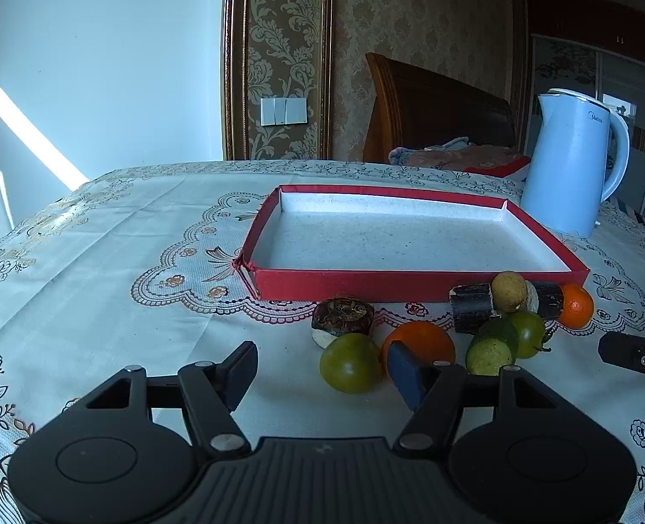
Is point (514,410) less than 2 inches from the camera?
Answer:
No.
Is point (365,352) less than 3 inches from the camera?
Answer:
No.
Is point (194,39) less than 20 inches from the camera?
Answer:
No.
